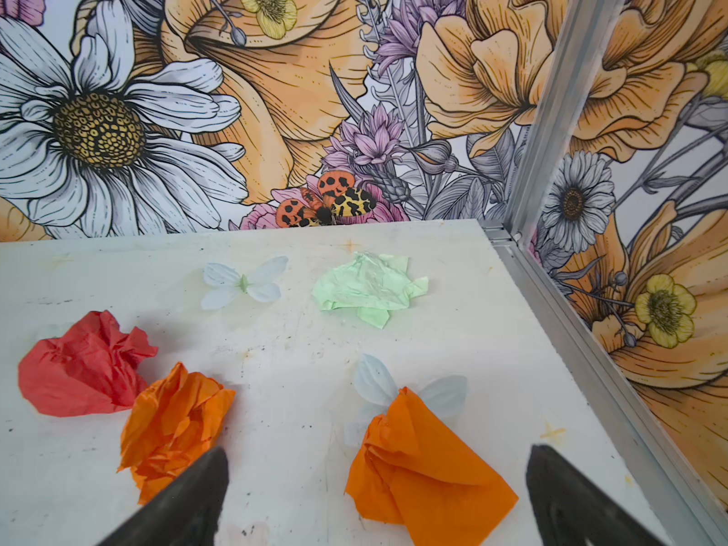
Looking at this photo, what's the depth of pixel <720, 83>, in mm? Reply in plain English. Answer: The camera is 237 millimetres from pixel <720, 83>.
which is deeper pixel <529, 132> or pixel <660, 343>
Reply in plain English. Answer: Pixel <529, 132> sits farther back.
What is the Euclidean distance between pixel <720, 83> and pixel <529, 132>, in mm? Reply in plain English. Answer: approx 203 millimetres
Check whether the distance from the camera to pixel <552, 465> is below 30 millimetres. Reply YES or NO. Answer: NO
